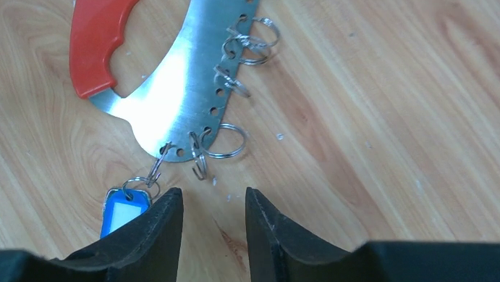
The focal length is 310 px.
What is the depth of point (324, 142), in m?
0.158
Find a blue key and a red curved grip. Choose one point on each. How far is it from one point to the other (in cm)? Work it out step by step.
Blue key: at (122, 209), depth ≈ 15.4 cm
Red curved grip: at (103, 4), depth ≈ 15.8 cm
Offset across the image ≈ 10.5 cm
Depth offset = 15.8 - 15.4 = 0.4 cm
Distance = √(offset across the image² + depth offset²) = √(10.5² + 0.4²) = 10.5 cm
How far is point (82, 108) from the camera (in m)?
0.160
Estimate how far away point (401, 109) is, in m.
0.158
